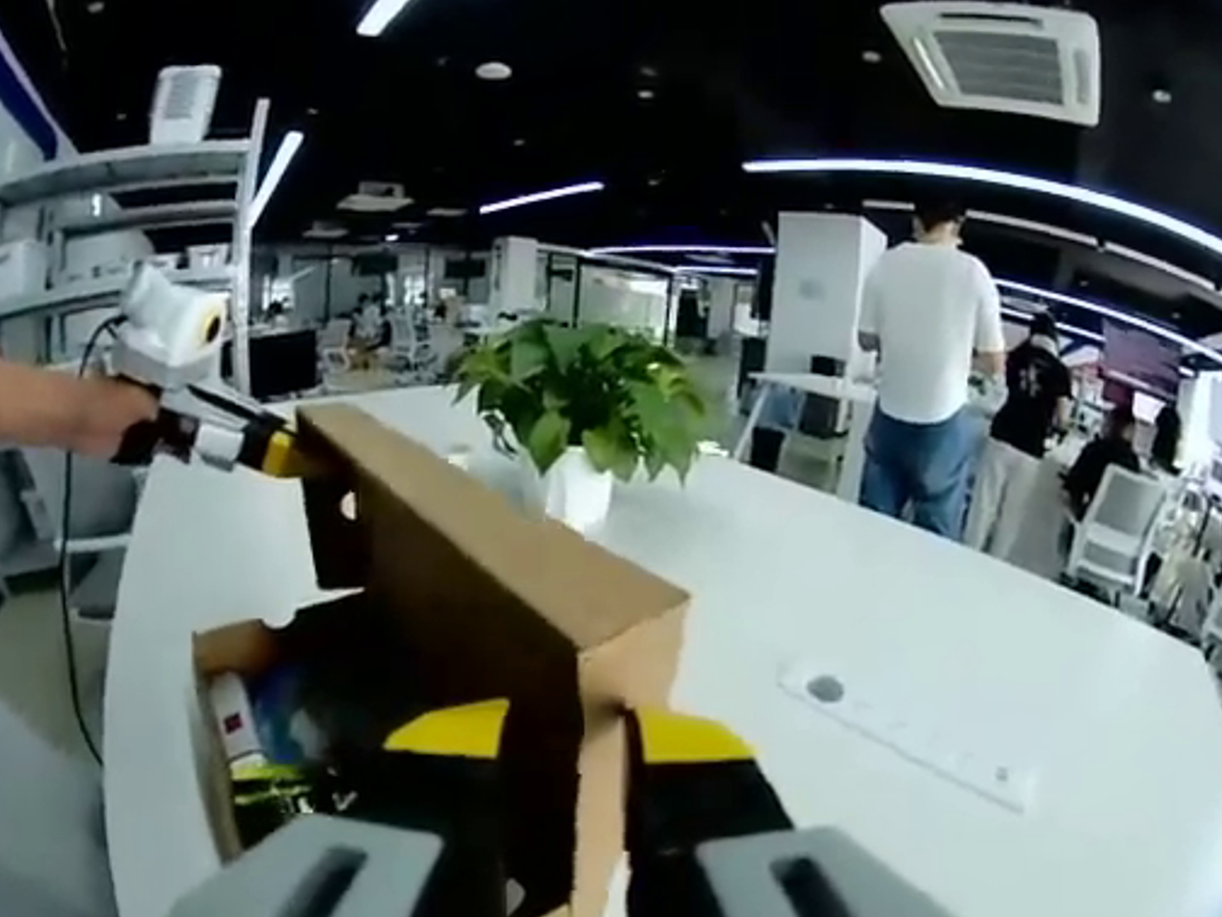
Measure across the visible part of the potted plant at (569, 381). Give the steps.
Physical size ≈ 24.7 cm
Opposite edges: (522, 324), (639, 467)
Size in pixels = √((639 − 522)² + (467 − 324)²) = 185 px
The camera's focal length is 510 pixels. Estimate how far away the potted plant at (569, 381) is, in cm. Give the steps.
Distance = focal length × physical size / size in pixels = 510 × 24.7 / 185 = 68.1 cm
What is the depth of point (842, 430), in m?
4.327
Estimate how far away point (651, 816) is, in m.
0.067
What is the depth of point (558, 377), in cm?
65.3
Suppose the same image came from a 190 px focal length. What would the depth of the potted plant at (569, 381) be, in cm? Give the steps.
Distance = focal length × physical size / size in pixels = 190 × 24.7 / 185 = 25.4 cm
